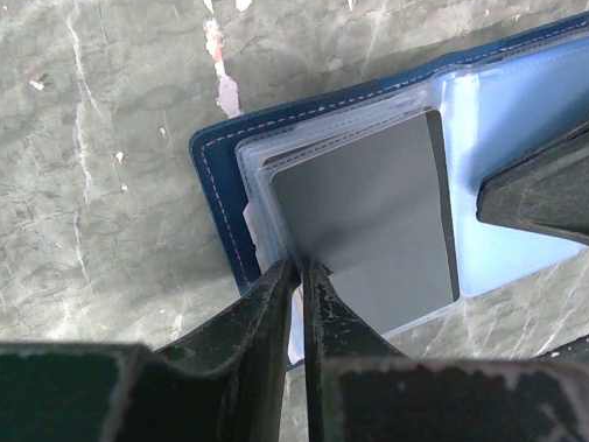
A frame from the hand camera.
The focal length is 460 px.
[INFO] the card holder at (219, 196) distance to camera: 14 cm
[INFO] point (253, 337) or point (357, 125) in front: point (253, 337)
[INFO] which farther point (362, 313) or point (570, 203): point (362, 313)
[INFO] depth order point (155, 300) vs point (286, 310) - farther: point (155, 300)
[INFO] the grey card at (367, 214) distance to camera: 15 cm
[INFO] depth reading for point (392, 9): 13 cm
